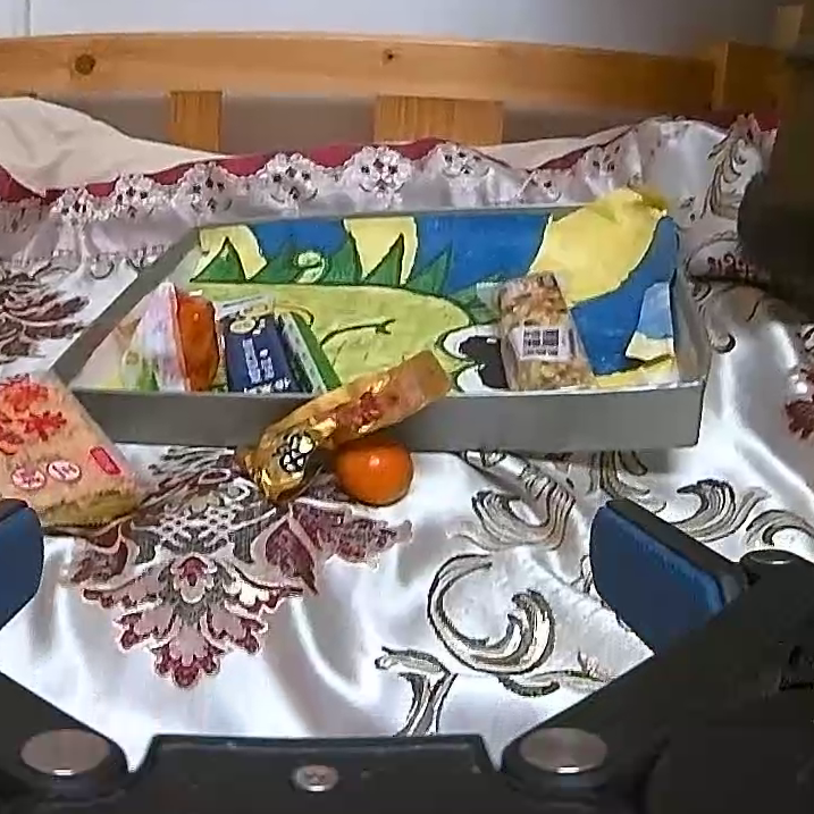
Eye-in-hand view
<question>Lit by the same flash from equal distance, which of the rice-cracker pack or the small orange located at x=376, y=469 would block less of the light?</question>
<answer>the small orange</answer>
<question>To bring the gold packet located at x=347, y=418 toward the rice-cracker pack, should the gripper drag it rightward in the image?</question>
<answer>no</answer>
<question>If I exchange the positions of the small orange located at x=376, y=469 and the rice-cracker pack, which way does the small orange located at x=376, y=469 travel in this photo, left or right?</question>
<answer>left</answer>
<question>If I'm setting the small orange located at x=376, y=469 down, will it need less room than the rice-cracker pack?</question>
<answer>yes</answer>
